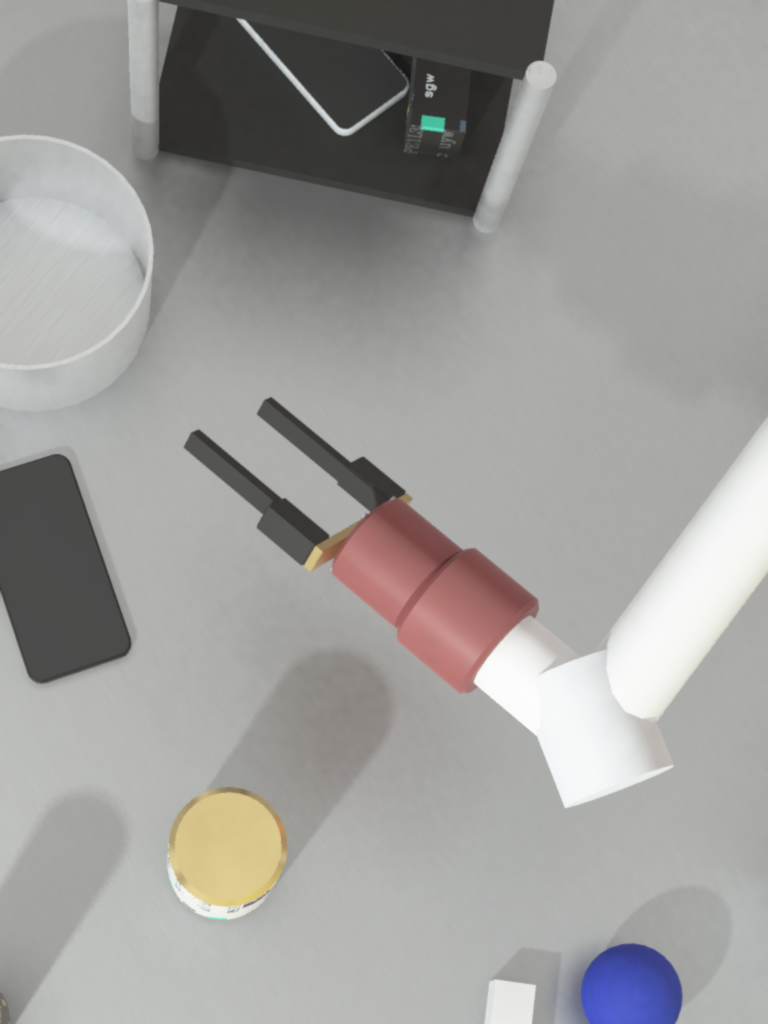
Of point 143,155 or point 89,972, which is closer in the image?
point 89,972

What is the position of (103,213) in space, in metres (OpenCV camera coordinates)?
(-0.202, -0.215, 1.477)

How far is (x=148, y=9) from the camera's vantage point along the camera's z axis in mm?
1298

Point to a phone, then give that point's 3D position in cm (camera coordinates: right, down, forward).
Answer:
[55, 574], at (-22.6, 4.3, 140.8)

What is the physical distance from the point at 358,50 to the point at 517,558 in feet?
1.312

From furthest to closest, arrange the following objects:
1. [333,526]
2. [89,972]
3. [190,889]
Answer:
1. [333,526]
2. [89,972]
3. [190,889]

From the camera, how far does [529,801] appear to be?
1.409 meters

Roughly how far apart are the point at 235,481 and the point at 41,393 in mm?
262

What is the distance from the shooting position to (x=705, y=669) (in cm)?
144.7

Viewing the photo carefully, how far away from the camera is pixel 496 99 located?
1537 mm

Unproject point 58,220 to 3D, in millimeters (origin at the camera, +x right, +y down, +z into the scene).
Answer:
(-235, -211, 1483)

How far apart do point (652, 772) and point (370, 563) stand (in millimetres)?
200

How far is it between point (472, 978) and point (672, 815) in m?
0.179

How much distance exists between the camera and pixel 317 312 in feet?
4.885

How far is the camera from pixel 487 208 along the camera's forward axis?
58.34 inches

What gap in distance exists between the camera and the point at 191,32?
5.005 ft

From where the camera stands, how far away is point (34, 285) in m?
1.468

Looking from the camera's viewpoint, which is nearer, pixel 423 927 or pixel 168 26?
pixel 423 927
